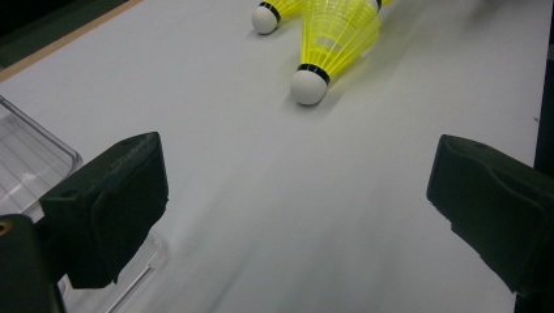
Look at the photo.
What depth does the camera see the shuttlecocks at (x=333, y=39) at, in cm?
Around 20.8 centimeters

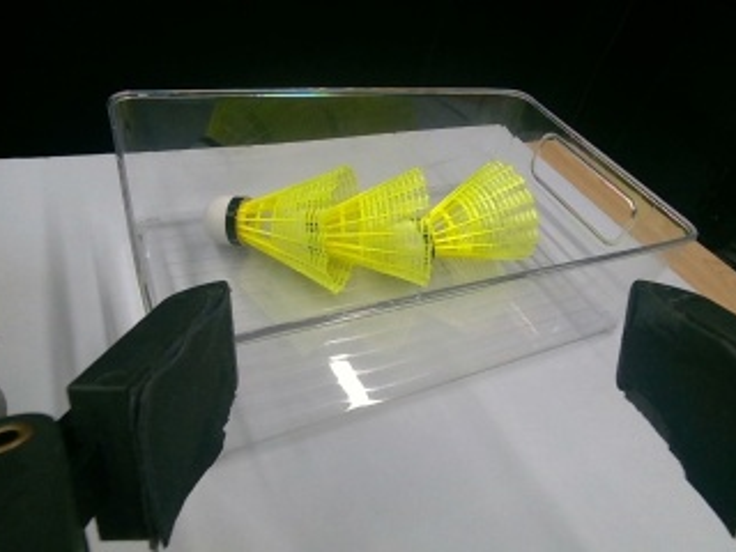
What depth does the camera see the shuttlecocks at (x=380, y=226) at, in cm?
Around 25.6 centimeters

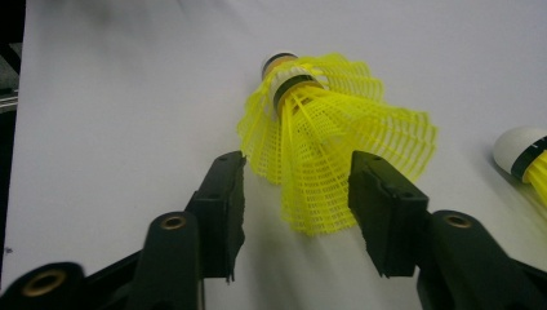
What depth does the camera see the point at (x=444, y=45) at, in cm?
Around 22.9 centimeters

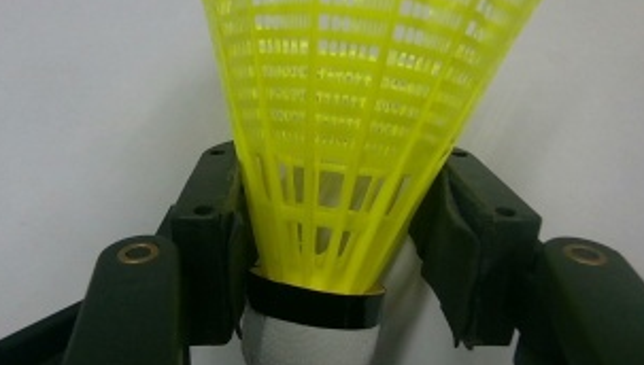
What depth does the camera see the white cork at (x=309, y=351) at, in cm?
Around 7.7 centimeters

